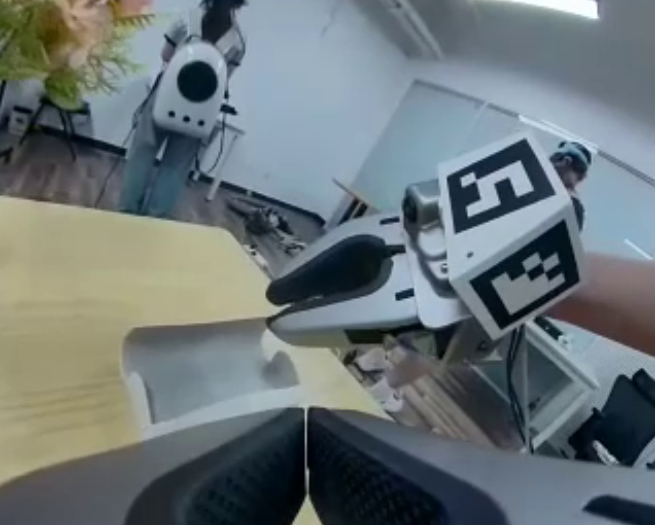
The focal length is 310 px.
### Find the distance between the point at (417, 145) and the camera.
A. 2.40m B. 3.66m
B. 3.66m

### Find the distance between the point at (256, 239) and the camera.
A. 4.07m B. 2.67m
B. 2.67m

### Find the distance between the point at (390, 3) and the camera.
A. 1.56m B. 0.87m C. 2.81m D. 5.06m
C. 2.81m

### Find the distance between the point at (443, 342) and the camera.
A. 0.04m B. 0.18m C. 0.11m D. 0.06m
B. 0.18m

